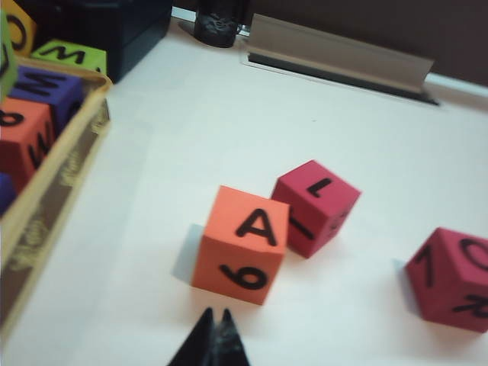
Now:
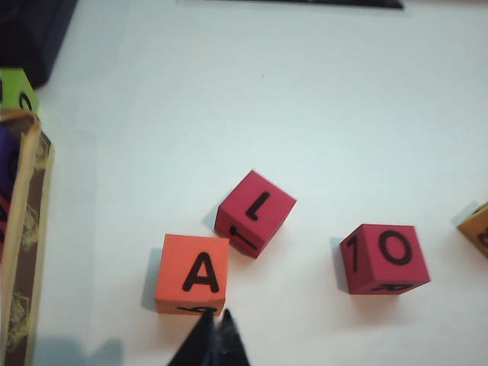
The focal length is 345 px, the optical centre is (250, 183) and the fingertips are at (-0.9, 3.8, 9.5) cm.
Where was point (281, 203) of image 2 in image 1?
[344, 191]
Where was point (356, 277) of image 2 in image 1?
[431, 293]
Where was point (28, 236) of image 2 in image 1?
[67, 174]
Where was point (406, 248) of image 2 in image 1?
out of view
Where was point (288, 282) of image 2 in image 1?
[345, 290]
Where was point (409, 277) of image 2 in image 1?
out of view
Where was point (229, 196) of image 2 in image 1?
[288, 173]
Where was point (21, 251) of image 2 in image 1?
[56, 180]
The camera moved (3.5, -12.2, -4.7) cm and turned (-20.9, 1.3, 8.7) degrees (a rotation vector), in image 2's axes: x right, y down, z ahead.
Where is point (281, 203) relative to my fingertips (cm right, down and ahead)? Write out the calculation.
In image 1: (344, 191)
Lens distortion: small
Without the rotation = (344, 191) rotated by (20.9, -1.3, -8.7) degrees = (332, 46)
Disparity in y = 46 - 203 = -157 px
Pixels from centre = 46 - 183 = -137 px
Depth = (focal length × move down - pixels from centre × move ahead) / disparity = (345 × (-12.2) - (-137) × (-4.7)) / (-157) = (-4209 - 643.9) / (-157) = -4852.9 / (-157) = 30.9 cm
Right of the camera = (x - centre x) × depth / focal length = (281 - 250) × 30.9 / 345 = 2.8 cm
Down from the camera = (y - centre y) × depth / focal length = (203 - 183) × 30.9 / 345 = 1.8 cm
Offset = (right, down, depth) - fingertips = (2.8, 1.8, 30.9) - (-0.9, 3.8, 9.5) = (3.7, -2.0, 21.4) cm
Between the fingers? no
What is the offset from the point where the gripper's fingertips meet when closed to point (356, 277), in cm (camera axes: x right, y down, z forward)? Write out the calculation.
In image 1: (431, 293)
Lens distortion: small
Without the rotation = (431, 293) rotated by (20.9, -1.3, -8.7) degrees = (420, 137)
Disparity in y = 137 - 277 = -140 px
Pixels from centre = 137 - 183 = -46 px
Depth = (focal length × move down - pixels from centre × move ahead) / disparity = (345 × (-12.2) - (-46) × (-4.7)) / (-140) = (-4209 - 216.2) / (-140) = -4425.2 / (-140) = 31.6 cm
Right of the camera = (x - centre x) × depth / focal length = (356 - 250) × 31.6 / 345 = 9.7 cm
Down from the camera = (y - centre y) × depth / focal length = (277 - 183) × 31.6 / 345 = 8.6 cm
Offset = (right, down, depth) - fingertips = (9.7, 8.6, 31.6) - (-0.9, 3.8, 9.5) = (10.6, 4.8, 22.1) cm
Between the fingers? no
